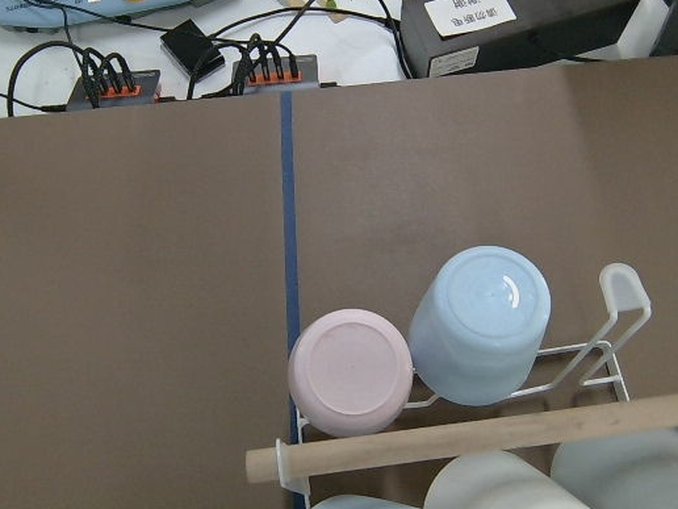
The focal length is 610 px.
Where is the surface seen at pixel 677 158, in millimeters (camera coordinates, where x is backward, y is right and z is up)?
(-504, 277, 79)

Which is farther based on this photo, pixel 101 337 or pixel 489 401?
pixel 101 337

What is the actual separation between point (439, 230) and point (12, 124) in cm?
39.3

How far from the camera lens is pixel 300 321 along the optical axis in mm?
465

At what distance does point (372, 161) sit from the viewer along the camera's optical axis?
0.514 metres

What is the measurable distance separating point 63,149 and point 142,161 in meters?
0.074

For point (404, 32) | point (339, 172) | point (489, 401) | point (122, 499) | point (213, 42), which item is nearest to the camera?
point (489, 401)

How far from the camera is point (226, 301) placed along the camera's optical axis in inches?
18.63

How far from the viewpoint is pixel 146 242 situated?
0.495m

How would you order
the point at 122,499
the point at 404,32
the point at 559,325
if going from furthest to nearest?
the point at 404,32 → the point at 559,325 → the point at 122,499

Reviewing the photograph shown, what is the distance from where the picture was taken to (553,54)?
648 mm

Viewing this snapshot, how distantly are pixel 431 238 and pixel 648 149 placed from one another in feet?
0.648

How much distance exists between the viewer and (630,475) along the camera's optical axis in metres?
0.286

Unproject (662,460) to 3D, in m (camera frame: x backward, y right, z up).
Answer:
(-0.288, 0.152, -0.097)

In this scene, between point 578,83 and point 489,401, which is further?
point 578,83

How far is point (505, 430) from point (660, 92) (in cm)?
39.9

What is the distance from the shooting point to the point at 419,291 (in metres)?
0.471

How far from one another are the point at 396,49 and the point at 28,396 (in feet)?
1.656

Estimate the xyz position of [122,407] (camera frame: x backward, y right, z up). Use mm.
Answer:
(-446, -160, -113)

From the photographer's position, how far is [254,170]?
515 mm

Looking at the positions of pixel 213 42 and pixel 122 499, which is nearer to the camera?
pixel 122 499

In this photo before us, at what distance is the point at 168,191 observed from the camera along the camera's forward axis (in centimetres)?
51.1

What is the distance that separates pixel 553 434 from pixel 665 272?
267mm
